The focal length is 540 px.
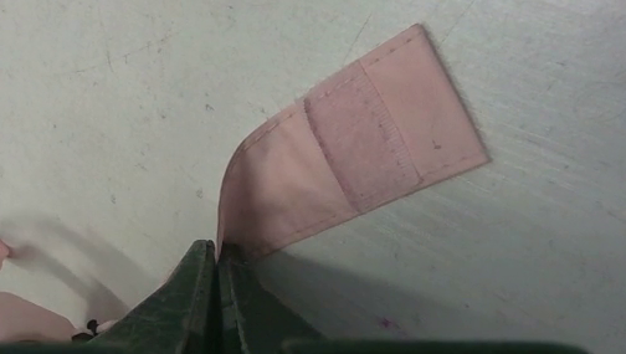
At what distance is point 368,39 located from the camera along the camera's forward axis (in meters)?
0.12

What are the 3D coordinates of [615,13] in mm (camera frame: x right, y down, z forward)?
(48, -27, 96)

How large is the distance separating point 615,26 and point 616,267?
1.63 inches

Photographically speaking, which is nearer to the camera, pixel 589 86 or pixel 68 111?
pixel 589 86

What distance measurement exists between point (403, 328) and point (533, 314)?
2.8cm

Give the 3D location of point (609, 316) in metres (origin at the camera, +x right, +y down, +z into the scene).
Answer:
(0.053, 0.025, 0.106)

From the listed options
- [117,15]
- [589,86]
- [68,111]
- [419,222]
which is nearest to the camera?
[589,86]

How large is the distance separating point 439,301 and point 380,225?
0.02m

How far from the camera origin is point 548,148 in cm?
10.5

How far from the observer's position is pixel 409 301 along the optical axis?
12.5 centimetres

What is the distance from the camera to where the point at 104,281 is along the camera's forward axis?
185 millimetres

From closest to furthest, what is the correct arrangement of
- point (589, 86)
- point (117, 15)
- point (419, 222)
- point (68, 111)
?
1. point (589, 86)
2. point (419, 222)
3. point (117, 15)
4. point (68, 111)

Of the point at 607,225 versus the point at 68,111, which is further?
the point at 68,111

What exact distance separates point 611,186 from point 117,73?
130 mm

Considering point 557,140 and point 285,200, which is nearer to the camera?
point 557,140

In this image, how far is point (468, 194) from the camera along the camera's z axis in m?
0.11

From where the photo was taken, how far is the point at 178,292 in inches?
3.92

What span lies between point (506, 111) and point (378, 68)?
27mm

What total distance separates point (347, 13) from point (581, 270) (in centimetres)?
6.8

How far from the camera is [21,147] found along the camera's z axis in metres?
0.20

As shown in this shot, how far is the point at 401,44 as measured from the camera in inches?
4.50

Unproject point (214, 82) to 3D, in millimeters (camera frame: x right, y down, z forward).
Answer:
(-26, -25, 141)

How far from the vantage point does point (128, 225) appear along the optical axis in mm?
171
